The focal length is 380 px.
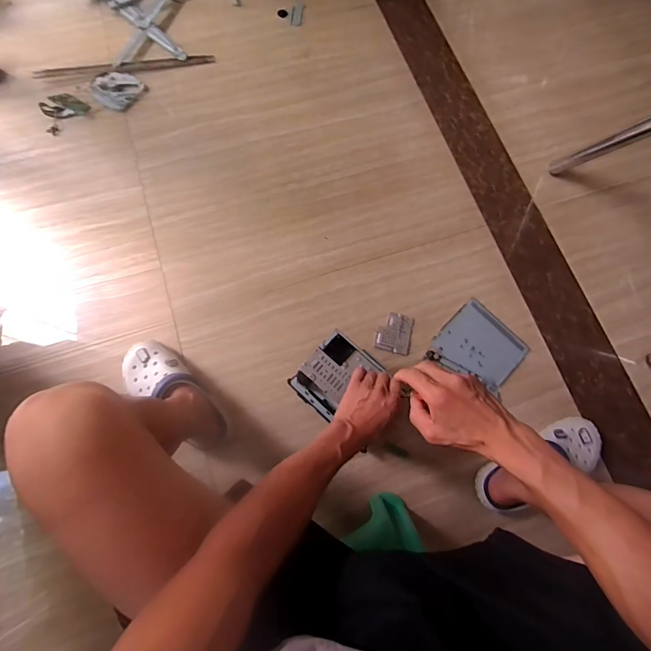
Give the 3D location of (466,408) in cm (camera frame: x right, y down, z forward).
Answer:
(15.9, 9.4, 43.2)

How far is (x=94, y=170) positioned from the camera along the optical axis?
36.70 inches

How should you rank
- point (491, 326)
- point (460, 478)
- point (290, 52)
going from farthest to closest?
point (290, 52) → point (491, 326) → point (460, 478)

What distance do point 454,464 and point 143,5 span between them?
1430mm

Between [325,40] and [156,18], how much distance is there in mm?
469

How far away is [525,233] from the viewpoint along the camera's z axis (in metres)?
0.930

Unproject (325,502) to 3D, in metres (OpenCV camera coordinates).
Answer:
(0.001, 0.355, 0.791)

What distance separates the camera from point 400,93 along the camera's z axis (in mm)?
1007

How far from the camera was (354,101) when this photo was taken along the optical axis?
103.1cm

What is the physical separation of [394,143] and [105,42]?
0.866m

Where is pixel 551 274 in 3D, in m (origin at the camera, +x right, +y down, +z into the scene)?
(0.529, -0.120, 0.873)

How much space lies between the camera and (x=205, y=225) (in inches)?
37.77

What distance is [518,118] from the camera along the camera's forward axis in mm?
972

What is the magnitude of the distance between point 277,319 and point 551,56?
3.408 ft

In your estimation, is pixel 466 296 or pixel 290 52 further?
pixel 290 52

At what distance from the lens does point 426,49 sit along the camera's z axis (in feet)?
3.361

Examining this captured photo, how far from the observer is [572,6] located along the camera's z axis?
0.981m

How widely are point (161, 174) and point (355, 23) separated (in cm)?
71.6

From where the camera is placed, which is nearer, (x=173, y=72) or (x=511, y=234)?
(x=511, y=234)

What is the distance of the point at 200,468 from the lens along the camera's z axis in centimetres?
80.9

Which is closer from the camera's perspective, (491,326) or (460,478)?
(460,478)

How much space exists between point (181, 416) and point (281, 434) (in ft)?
0.823

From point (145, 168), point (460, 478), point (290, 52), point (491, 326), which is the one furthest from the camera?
point (290, 52)
